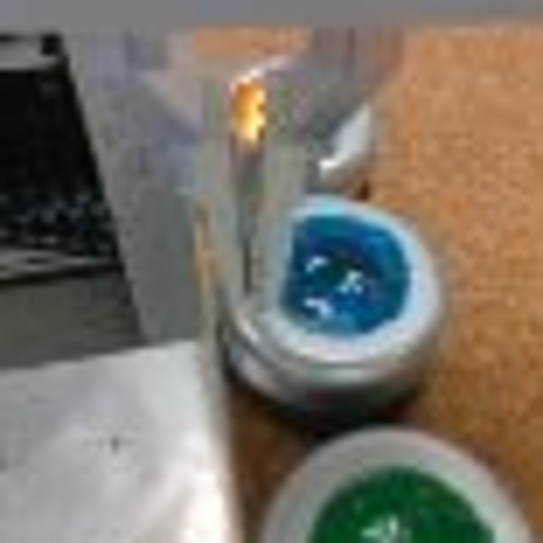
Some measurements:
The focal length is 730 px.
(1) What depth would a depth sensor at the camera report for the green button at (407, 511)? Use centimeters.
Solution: 17.1 cm
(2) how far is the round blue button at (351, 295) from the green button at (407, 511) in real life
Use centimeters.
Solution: 6.2 cm
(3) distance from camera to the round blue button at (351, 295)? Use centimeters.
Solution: 20.9 cm
